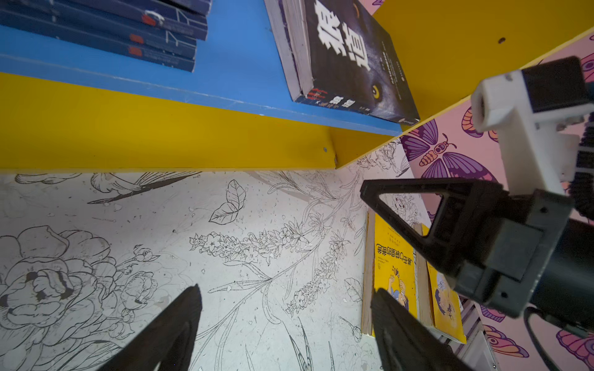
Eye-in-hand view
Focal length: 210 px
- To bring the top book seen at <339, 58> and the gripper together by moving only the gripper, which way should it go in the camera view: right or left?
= right
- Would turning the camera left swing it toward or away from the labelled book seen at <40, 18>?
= toward
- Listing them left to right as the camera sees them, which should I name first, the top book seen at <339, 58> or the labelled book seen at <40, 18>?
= the labelled book
